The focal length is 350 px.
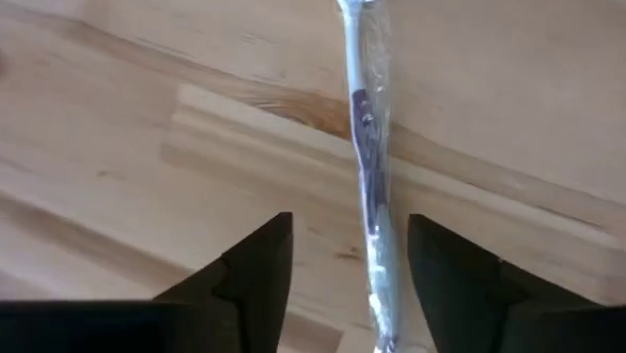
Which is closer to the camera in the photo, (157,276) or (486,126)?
(486,126)

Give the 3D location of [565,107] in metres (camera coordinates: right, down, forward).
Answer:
(0.109, -0.030, 0.143)

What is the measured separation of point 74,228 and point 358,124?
16.2 cm

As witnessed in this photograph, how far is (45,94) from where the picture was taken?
0.18 m

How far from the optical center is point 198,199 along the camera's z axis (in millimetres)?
176

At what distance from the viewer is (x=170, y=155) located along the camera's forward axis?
17.6 cm

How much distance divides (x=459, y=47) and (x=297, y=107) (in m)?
0.08

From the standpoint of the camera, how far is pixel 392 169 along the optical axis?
0.16 metres

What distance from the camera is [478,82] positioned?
5.82 inches

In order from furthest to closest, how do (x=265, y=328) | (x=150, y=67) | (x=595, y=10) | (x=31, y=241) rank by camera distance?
1. (x=31, y=241)
2. (x=150, y=67)
3. (x=595, y=10)
4. (x=265, y=328)

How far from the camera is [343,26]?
0.15 m

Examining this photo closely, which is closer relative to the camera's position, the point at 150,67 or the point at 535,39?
the point at 535,39

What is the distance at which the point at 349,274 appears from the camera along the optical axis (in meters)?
0.17

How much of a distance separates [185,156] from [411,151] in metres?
0.11

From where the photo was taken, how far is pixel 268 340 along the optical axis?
3.09 inches

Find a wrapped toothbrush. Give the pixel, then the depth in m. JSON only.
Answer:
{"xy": [369, 181], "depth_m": 0.157}

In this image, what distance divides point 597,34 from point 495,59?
4.2 centimetres

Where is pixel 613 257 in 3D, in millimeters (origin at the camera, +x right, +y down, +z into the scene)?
(133, 36, 146)
